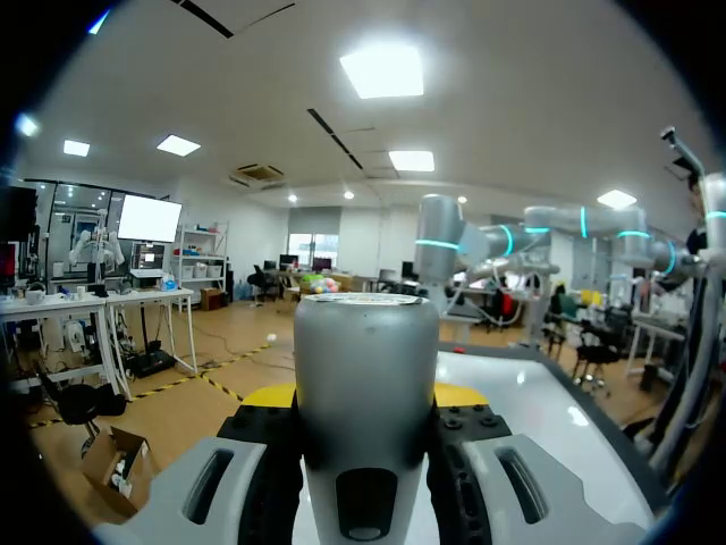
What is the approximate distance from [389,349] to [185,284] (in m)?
5.118

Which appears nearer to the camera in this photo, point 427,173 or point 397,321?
point 397,321

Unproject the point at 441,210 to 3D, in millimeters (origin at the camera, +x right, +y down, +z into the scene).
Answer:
(160, -154, 495)

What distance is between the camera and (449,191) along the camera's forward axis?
403.4 cm

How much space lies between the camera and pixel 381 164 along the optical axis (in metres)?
3.438

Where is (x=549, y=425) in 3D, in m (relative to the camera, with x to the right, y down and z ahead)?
(0.360, 0.287, 0.310)

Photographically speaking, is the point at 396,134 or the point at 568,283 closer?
the point at 396,134

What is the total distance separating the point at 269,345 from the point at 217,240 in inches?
127.79

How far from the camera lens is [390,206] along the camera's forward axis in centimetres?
535.5

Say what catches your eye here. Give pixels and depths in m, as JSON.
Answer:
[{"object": "probe", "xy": [365, 375], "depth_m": 0.068}]

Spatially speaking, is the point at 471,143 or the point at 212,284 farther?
the point at 212,284

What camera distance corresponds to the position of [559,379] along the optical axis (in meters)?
0.503

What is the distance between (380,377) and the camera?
68mm

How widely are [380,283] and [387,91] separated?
12.333ft

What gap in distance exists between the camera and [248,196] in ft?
16.283

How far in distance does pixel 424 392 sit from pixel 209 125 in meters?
3.308

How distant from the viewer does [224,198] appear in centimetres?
436.0

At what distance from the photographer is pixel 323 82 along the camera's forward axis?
5.072ft
